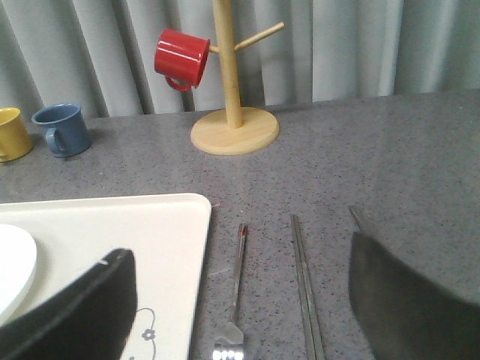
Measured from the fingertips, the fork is 9.2 inches away.
